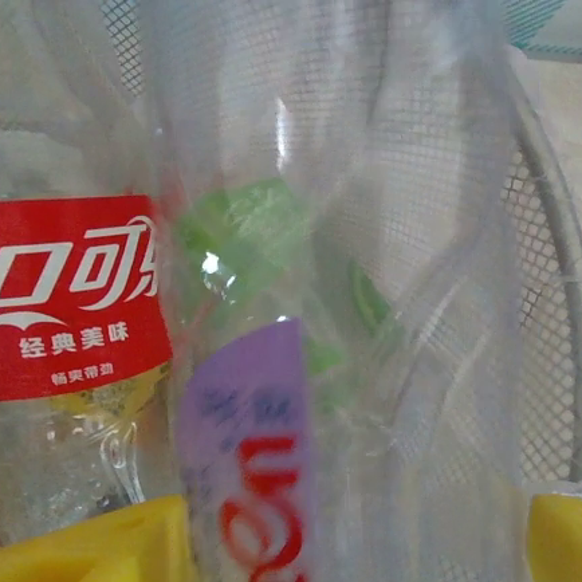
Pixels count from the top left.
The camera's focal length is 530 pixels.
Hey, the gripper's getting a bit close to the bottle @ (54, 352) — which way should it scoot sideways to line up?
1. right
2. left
2.
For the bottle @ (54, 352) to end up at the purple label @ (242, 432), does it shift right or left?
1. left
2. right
2.
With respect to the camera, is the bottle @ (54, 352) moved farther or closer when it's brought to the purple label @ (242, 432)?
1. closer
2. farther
1.
